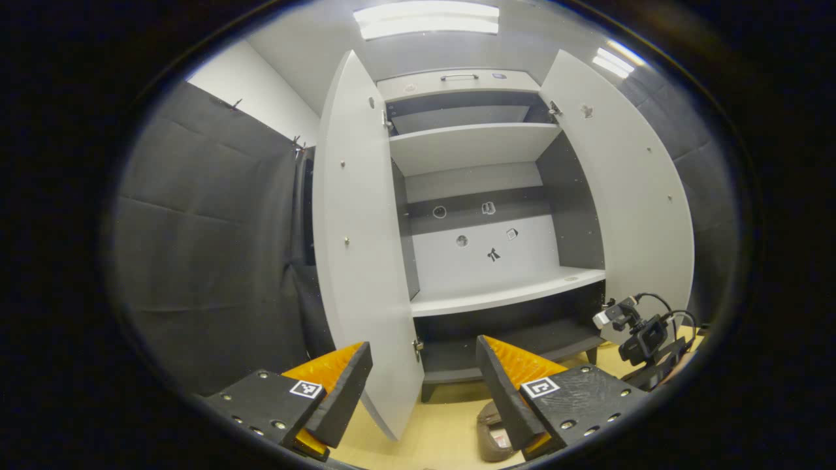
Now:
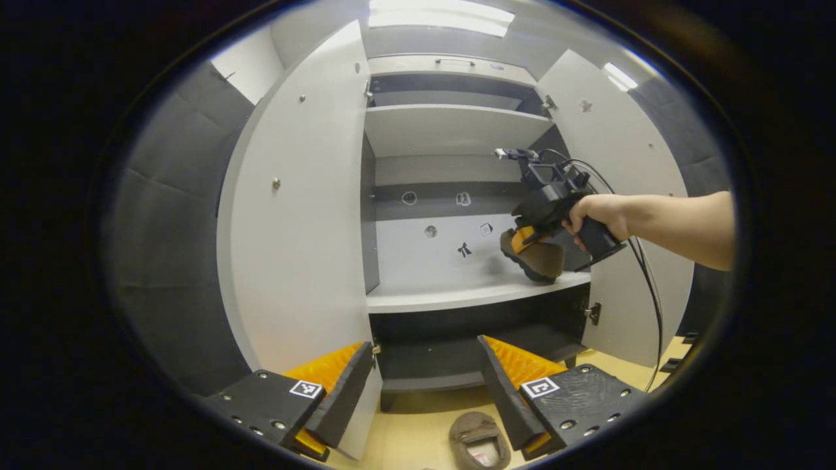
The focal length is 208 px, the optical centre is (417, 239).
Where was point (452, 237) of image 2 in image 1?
[481, 244]
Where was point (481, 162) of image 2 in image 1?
[501, 171]
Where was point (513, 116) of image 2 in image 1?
[522, 128]
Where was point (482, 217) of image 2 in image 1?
[508, 223]
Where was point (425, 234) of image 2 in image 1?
[457, 243]
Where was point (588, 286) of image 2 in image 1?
[603, 283]
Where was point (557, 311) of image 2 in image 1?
[579, 306]
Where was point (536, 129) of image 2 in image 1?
[546, 136]
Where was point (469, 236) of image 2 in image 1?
[496, 242]
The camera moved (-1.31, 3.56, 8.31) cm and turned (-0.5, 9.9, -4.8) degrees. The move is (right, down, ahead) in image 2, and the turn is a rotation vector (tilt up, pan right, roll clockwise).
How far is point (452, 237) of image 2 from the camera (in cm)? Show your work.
In image 1: (481, 244)
Lens distortion: small
With the camera's turn undone = (481, 244) rotated by (0.5, -9.9, 4.8) degrees = (443, 246)
Shift in x = 443 - 452 = -9 px, too small to triangulate
Estimated depth ~ 65.6 cm
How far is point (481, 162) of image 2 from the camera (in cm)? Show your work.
In image 1: (501, 171)
Lens distortion: too large to triangulate
Estimated depth ~ 67.8 cm
